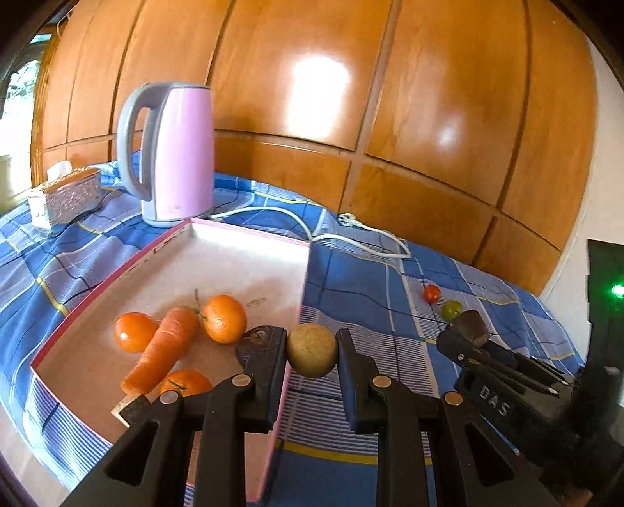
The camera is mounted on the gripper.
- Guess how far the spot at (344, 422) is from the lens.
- The spot at (344, 422) sits about 15.3 cm away.
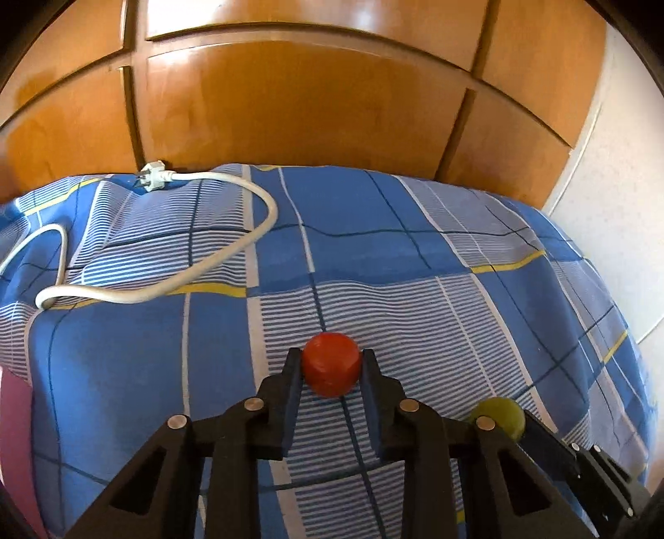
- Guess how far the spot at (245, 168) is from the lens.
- The spot at (245, 168) sits about 21.4 cm away.
